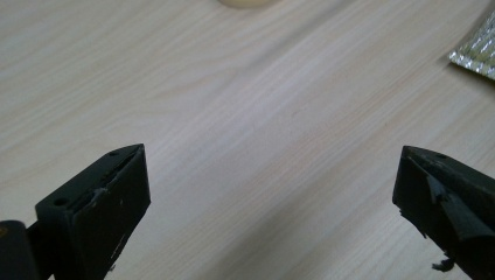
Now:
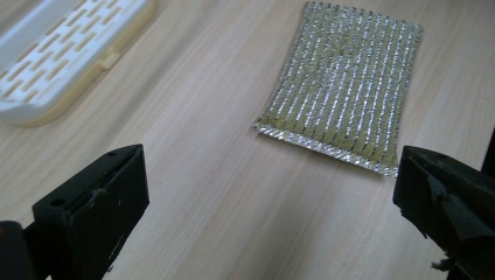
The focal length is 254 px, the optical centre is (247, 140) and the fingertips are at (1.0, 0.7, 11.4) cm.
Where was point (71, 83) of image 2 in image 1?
out of view
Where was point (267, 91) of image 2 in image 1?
[470, 26]
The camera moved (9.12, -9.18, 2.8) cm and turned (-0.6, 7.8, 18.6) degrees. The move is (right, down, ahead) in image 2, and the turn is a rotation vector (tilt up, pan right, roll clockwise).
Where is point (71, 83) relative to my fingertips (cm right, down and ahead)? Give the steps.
In image 1: out of view, so can't triangulate
Depth by eye ≈ 19.2 cm
Right of the camera = (x - centre x) · depth / focal length = (71 - 247) · 19.2 / 254 = -13.3 cm
Down from the camera = (y - centre y) · depth / focal length = (83 - 140) · 19.2 / 254 = -4.3 cm
Offset = (right, down, depth) - fingertips = (-13.3, -4.3, 19.2) - (1.0, 0.7, 11.4) = (-14.3, -5.0, 7.8) cm
Would the fingertips close on that exact spot? no
